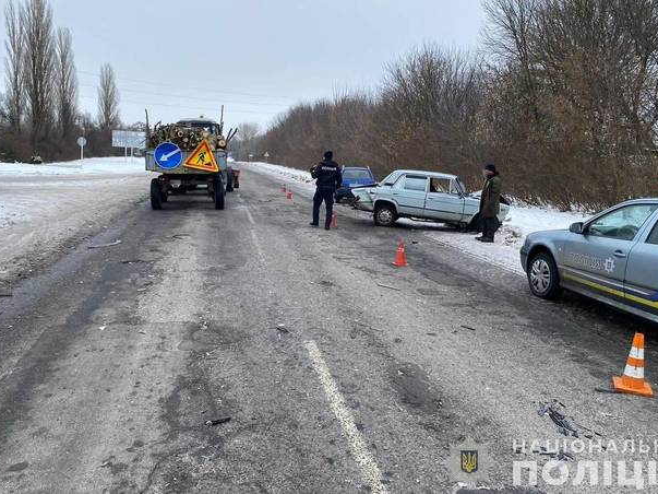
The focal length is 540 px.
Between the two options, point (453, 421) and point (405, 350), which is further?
point (405, 350)

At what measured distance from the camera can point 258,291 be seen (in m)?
7.31

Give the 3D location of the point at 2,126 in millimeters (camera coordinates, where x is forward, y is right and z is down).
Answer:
(54395, -32774, -12111)

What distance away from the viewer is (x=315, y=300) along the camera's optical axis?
698 centimetres

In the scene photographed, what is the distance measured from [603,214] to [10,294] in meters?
7.45

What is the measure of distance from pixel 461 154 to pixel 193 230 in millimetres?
16318

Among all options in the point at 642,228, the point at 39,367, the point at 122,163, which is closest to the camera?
the point at 39,367

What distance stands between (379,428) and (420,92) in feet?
104

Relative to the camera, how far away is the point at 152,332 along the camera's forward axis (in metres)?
5.54

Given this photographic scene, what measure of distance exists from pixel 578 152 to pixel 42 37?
52788 mm

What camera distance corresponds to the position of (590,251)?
6568 millimetres

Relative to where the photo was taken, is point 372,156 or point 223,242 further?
point 372,156

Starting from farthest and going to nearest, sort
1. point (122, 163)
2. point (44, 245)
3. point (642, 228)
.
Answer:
point (122, 163) → point (44, 245) → point (642, 228)

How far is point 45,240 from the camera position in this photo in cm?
1079

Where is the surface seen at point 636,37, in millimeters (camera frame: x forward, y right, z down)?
(18595, 10457, -7101)

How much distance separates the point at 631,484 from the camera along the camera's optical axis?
10.5ft

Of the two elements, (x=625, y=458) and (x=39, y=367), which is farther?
(x=39, y=367)

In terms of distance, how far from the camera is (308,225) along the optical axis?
48.1 feet

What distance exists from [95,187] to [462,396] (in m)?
26.4

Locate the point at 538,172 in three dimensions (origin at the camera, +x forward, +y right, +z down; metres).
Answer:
(19.60, 7.52, -2.68)

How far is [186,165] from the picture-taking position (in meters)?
16.2

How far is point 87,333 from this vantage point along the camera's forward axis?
18.0 feet

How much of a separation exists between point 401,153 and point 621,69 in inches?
555
